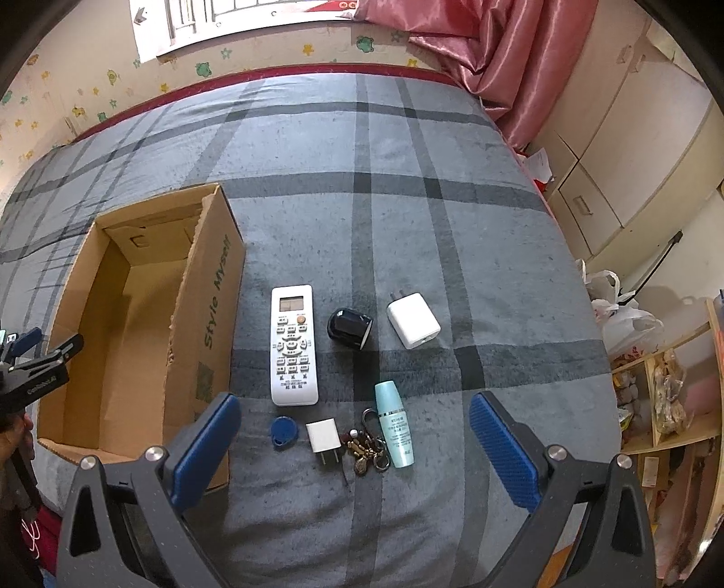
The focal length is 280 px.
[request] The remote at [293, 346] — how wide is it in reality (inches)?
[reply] 1.9 inches
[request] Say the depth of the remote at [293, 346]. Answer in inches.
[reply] 11.1 inches
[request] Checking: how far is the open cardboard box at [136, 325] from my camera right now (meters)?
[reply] 0.295 meters
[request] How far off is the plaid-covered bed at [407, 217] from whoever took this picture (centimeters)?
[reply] 38.4 centimeters
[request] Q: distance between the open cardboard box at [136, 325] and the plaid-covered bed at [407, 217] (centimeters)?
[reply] 41.8 centimeters
